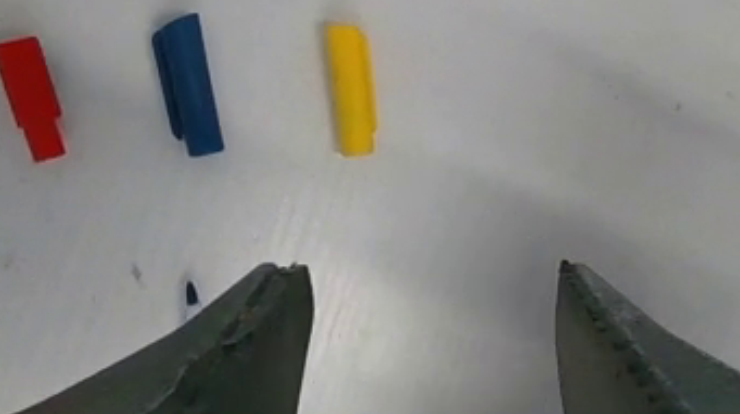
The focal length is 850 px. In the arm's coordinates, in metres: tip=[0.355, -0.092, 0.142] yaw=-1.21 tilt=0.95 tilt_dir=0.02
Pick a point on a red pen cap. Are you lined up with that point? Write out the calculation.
Red pen cap: at (20, 59)
Going straight down, the gripper lands at: (256, 233)
Offset right in the picture ≈ -0.067 m
Offset up in the picture ≈ 0.050 m
Picture right, in the arm's axes = (cos(yaw), sin(yaw)) = (cos(-1.21), sin(-1.21)) = (0.353, -0.936)
Picture up, in the arm's axes = (-sin(yaw), cos(yaw)) = (0.936, 0.353)
Move = offset right * picture right + offset up * picture up = -0.067 * (0.353, -0.936) + 0.050 * (0.936, 0.353) = (0.023, 0.080) m
New position = tip + move = (0.355, -0.092) + (0.023, 0.080) = (0.378, -0.012) m
Length of the move = sqrt(0.023^2 + 0.080^2) = 0.083 m
Lined up (within 0.02 m)? 0.083 >= 0.02, so no
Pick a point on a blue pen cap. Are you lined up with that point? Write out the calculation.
Blue pen cap: at (179, 44)
Going straight down, the gripper lands at: (256, 233)
Offset right in the picture ≈ -0.026 m
Offset up in the picture ≈ 0.057 m
Picture right, in the arm's axes = (cos(yaw), sin(yaw)) = (cos(-1.21), sin(-1.21)) = (0.353, -0.936)
Picture up, in the arm's axes = (-sin(yaw), cos(yaw)) = (0.936, 0.353)
Move = offset right * picture right + offset up * picture up = -0.026 * (0.353, -0.936) + 0.057 * (0.936, 0.353) = (0.044, 0.044) m
New position = tip + move = (0.355, -0.092) + (0.044, 0.044) = (0.399, -0.048) m
Length of the move = sqrt(0.044^2 + 0.044^2) = 0.062 m
Lined up (within 0.02 m)? 0.062 >= 0.02, so no
